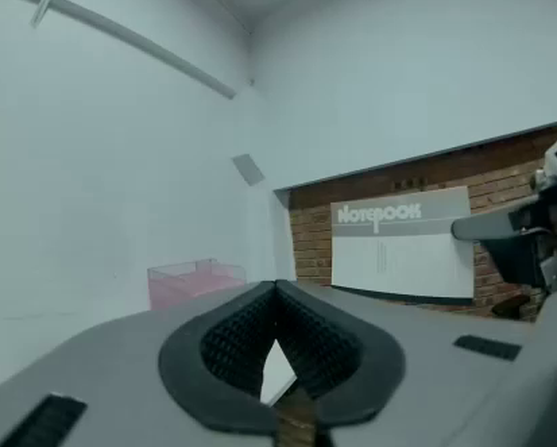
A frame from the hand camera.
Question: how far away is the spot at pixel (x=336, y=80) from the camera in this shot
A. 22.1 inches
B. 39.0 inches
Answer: B. 39.0 inches

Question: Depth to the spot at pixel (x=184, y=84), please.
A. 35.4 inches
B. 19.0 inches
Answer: A. 35.4 inches

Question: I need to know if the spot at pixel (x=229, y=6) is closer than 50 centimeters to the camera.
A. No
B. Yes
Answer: A. No

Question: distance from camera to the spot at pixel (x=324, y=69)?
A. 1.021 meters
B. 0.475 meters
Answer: A. 1.021 meters

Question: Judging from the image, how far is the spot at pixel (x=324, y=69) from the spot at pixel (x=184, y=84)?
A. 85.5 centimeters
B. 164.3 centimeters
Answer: A. 85.5 centimeters

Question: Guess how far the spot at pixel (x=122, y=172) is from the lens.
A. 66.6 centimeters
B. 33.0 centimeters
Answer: A. 66.6 centimeters

